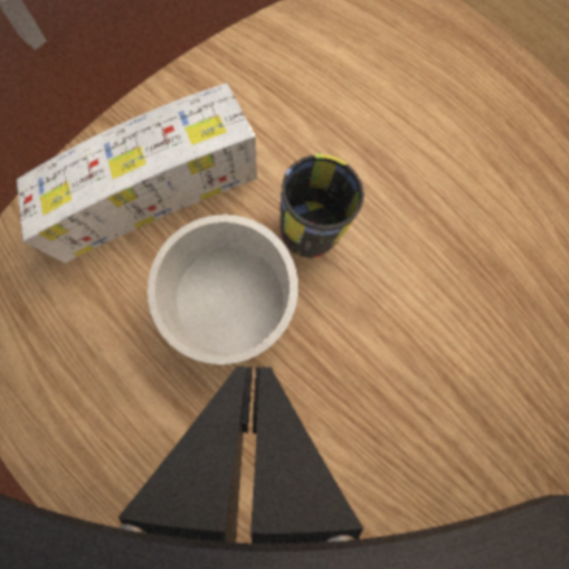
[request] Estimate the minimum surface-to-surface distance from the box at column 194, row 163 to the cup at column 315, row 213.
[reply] 0.035 m
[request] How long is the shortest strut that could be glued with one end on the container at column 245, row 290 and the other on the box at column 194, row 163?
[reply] 0.039 m
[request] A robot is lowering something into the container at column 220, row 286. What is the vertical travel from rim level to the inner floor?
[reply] 0.047 m
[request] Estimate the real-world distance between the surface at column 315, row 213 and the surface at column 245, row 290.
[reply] 0.080 m
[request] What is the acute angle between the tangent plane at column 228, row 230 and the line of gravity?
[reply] 2°
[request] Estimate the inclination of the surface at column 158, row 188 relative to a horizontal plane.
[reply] 90°
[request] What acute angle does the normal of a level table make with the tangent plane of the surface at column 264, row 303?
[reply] 90°
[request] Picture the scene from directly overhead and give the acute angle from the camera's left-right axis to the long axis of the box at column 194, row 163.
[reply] 24°
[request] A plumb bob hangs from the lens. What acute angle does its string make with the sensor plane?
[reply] 78°
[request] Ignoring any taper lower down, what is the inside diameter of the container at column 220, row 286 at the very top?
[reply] 0.080 m
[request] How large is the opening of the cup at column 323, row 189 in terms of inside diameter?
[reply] 0.046 m
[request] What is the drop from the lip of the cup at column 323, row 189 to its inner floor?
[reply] 0.063 m
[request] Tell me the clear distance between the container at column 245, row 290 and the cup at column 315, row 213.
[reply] 0.012 m
